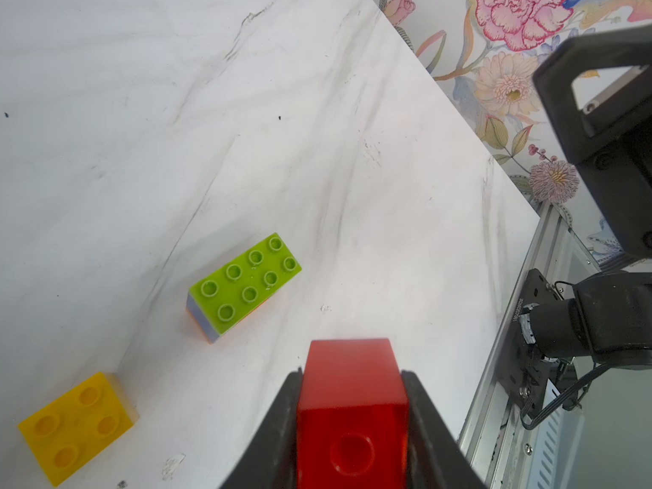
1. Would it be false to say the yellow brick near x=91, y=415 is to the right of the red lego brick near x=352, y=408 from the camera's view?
Yes
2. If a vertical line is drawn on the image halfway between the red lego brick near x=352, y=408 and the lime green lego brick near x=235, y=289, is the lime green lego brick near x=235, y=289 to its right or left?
Left
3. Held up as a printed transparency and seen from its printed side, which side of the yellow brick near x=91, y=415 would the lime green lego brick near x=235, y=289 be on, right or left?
Right
